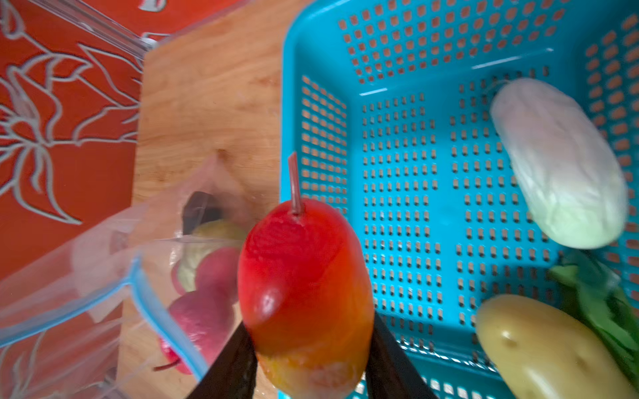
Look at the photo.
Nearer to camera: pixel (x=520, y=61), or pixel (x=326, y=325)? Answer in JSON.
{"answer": "pixel (x=326, y=325)"}
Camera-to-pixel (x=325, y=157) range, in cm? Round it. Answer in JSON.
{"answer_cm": 23}
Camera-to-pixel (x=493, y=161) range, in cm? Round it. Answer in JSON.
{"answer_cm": 21}
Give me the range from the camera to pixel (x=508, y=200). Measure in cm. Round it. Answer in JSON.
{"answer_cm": 21}
